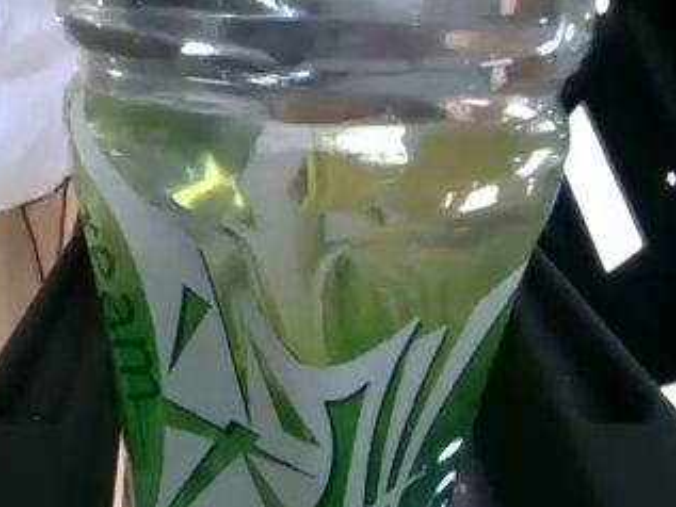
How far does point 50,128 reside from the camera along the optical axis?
1.050ft

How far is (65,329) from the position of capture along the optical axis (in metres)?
0.092

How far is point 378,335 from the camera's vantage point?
0.083 m

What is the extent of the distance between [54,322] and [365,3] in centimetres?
5.8

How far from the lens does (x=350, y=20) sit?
74 mm

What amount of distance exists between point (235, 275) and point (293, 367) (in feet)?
0.044

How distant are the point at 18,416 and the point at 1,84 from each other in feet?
0.811

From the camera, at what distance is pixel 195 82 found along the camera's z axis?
0.074 meters

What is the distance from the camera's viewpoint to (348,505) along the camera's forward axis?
9.3 centimetres

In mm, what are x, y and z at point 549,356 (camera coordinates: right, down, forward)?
(27, 13, 95)

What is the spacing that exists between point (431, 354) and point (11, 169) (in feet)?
0.839

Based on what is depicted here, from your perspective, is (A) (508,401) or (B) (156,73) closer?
(B) (156,73)

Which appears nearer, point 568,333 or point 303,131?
point 303,131

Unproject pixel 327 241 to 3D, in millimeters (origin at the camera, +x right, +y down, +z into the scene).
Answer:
(-1, -1, 77)

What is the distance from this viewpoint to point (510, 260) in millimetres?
88

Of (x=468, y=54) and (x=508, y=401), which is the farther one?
(x=508, y=401)

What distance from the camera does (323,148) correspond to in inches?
2.91

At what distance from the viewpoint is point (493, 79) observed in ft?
0.261

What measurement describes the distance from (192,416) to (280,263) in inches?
0.99

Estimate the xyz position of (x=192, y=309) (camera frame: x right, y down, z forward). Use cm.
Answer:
(-1.7, 0.7, 8.0)

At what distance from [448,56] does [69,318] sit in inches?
2.36
